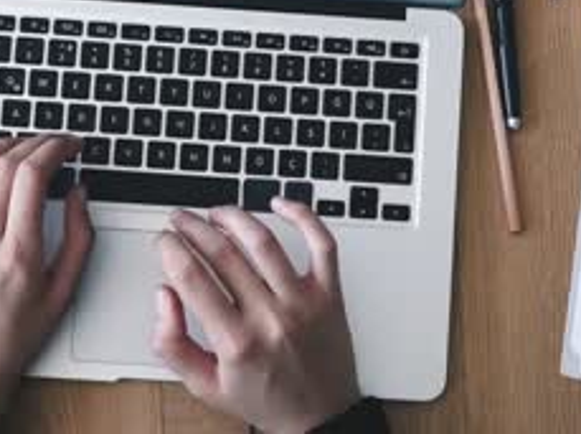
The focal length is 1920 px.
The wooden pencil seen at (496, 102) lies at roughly 1159 mm from the camera.
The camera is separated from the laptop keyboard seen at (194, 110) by 1133 mm.
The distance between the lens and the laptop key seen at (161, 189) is 1125 mm.
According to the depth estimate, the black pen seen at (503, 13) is 1166 mm from the camera.
